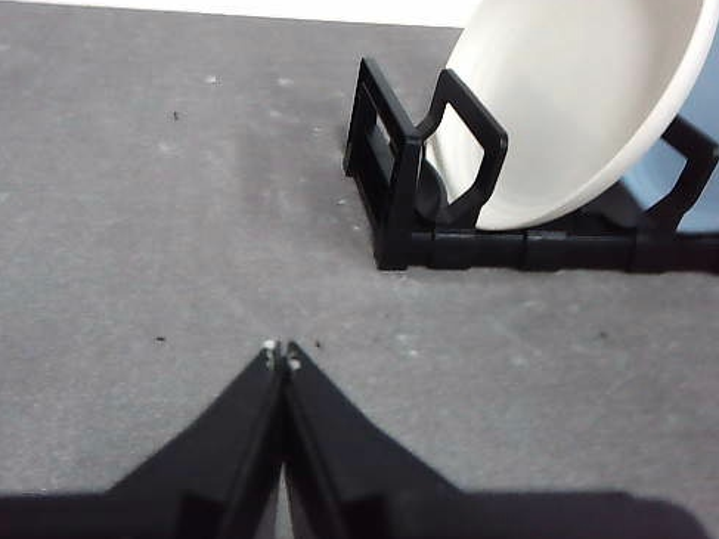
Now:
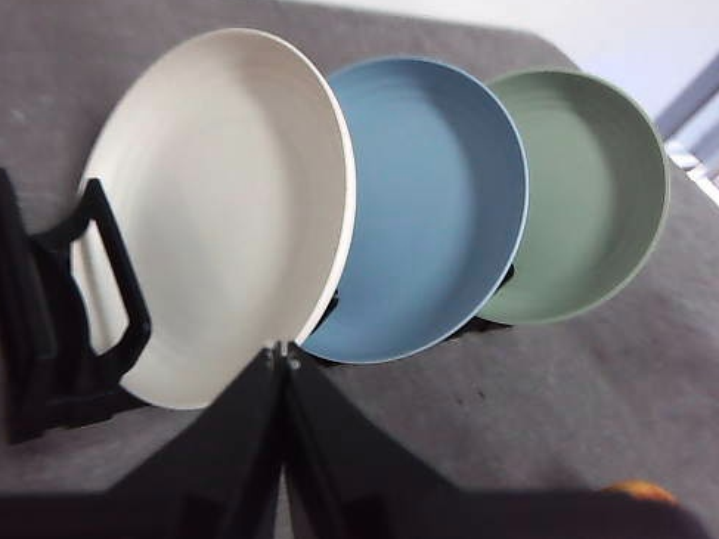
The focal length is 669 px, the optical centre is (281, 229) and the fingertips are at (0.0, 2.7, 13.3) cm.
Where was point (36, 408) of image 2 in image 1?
[399, 238]
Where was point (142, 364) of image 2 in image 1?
[493, 207]
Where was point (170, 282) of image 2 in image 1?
[521, 150]
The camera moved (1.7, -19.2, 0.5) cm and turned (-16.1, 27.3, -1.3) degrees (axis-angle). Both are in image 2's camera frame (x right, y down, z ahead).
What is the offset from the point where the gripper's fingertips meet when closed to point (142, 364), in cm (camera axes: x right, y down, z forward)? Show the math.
In image 1: (493, 207)
Lens distortion: small
With the camera's turn undone = (493, 207) rotated by (16.1, -27.3, 1.3) degrees = (169, 14)
Parallax in y = 14 − 364 = -350 px
Pixels from centre = 14 − 229 = -215 px
Depth = (focal length × move down − pixels from centre × move ahead) ÷ parallax = (669 × (-19.2) − (-215) × 0.5) ÷ (-350) = (-12844.8 − (-107.5)) ÷ (-350) = -12737.3 ÷ (-350) = 36.4 cm
Right of the camera = (x − centre x) × depth ÷ focal length = (142 − 281) × 36.4 ÷ 669 = -7.6 cm
Down from the camera = (y − centre y) × depth ÷ focal length = (364 − 229) × 36.4 ÷ 669 = 7.3 cm
From the fingertips = (right, down, depth) − fingertips = (-7.6, 7.3, 36.4) − (0.0, 2.7, 13.3) = (-7.6, 4.6, 23.1) cm
Between the fingers? no
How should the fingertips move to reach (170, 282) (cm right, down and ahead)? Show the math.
In image 1: (521, 150)
Lens distortion: small
With the camera's turn undone = (521, 150) rotated by (16.1, -27.3, 1.3) degrees = (199, -44)
Parallax in y = -44 − 282 = -326 px
Pixels from centre = -44 − 229 = -273 px
Depth = (focal length × move down − pixels from centre × move ahead) ÷ parallax = (669 × (-19.2) − (-273) × 0.5) ÷ (-326) = (-12844.8 − (-136.5)) ÷ (-326) = -12708.3 ÷ (-326) = 39.0 cm
Right of the camera = (x − centre x) × depth ÷ focal length = (170 − 281) × 39.0 ÷ 669 = -6.5 cm
Down from the camera = (y − centre y) × depth ÷ focal length = (282 − 229) × 39.0 ÷ 669 = 3.1 cm
From the fingertips = (right, down, depth) − fingertips = (-6.5, 3.1, 39.0) − (0.0, 2.7, 13.3) = (-6.5, 0.4, 25.7) cm
Between the fingers? no
